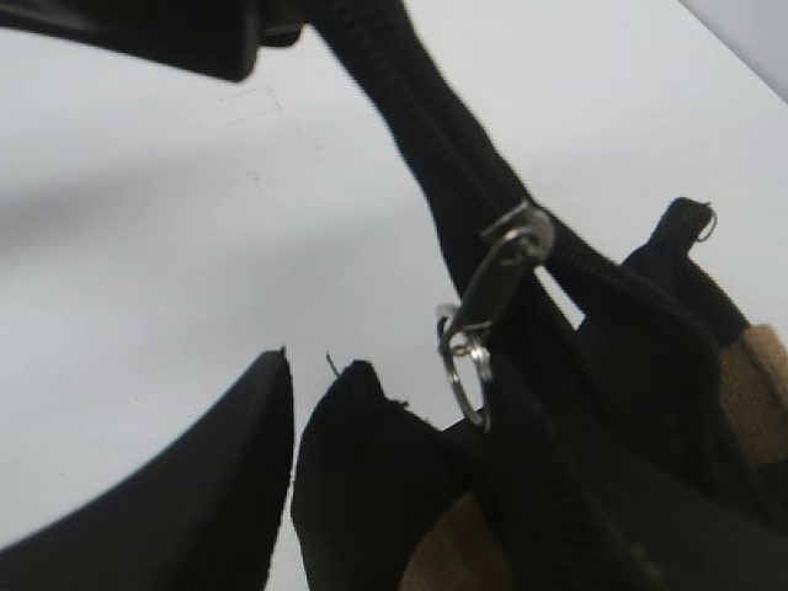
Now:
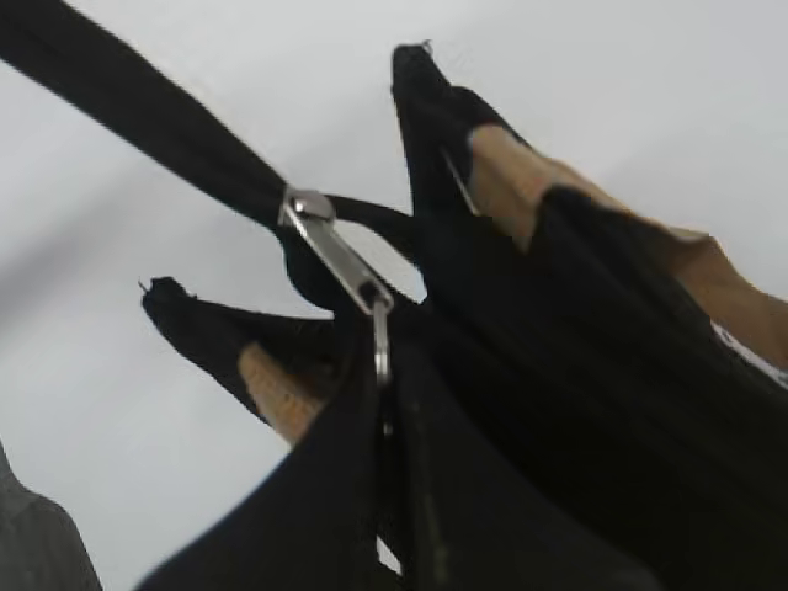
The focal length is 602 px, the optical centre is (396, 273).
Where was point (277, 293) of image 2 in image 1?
[300, 341]
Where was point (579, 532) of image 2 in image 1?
on the gripper
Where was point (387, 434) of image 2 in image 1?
on the gripper
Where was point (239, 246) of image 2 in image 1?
[272, 274]
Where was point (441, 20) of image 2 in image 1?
[550, 128]
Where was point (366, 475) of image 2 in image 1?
on the gripper
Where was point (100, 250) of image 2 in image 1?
[113, 219]
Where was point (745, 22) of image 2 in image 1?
out of view
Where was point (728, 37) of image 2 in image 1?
out of view
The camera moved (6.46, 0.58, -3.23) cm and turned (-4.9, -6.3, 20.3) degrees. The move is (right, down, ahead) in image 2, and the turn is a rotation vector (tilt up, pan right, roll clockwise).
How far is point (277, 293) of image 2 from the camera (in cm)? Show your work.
Same point in image 1: (300, 341)
Lens distortion: small
Without the rotation = (300, 341) rotated by (4.9, 6.3, -20.3) degrees = (386, 307)
Parallax in x = 386 - 277 = 109 px
Pixels from centre = 386 - 396 = -10 px
Depth = (focal length * move right - pixels from centre * move ahead) / parallax = (602 * 6.46 - (-10) * (-3.23)) / 109 = (3888.92 - 32.3) / 109 = 3856.62 / 109 = 35.4 cm
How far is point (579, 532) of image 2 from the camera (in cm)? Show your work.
Same point in image 1: it moves with the camera, so can't triangulate
Depth ~ 6.5 cm
